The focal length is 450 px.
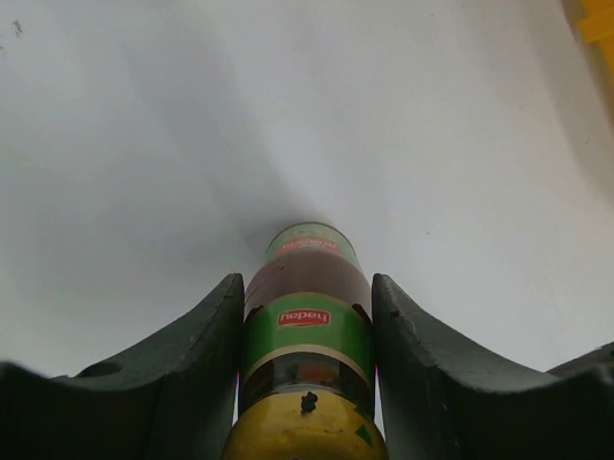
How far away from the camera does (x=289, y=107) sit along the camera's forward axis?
267mm

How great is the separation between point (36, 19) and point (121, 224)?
121mm

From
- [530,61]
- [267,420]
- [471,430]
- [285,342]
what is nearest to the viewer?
[471,430]

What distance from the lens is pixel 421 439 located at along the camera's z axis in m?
0.079

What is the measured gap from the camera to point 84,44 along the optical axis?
25.3cm

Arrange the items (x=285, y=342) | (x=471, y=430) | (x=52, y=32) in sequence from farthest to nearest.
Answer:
1. (x=52, y=32)
2. (x=285, y=342)
3. (x=471, y=430)

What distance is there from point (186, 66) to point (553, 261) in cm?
26.1

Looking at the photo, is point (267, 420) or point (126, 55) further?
point (126, 55)

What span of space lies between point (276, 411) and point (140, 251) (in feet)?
0.682

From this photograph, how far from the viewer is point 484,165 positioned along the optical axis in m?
0.280

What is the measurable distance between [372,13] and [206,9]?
96 millimetres

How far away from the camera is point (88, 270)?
0.271 m

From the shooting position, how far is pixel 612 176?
0.943 ft

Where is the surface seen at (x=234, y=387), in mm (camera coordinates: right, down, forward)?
(-19, 41, 118)

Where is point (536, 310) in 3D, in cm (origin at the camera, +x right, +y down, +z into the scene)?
(15.4, 5.4, 29.8)

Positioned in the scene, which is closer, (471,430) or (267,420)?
(471,430)

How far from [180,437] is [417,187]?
23.3 cm

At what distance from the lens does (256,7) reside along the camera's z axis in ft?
0.843

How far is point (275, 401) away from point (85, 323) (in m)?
0.227

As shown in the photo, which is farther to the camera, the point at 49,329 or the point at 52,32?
the point at 49,329

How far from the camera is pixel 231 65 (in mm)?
261

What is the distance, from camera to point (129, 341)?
280 millimetres

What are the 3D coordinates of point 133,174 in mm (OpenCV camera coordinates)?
(-101, -33, 265)
